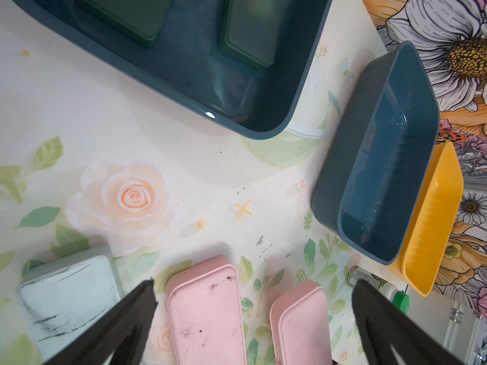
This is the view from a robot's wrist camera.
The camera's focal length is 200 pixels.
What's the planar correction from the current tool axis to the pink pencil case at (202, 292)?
You'd move 0.063 m to the left and 0.133 m down.
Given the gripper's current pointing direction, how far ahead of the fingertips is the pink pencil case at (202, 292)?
0.094 m from the fingertips.
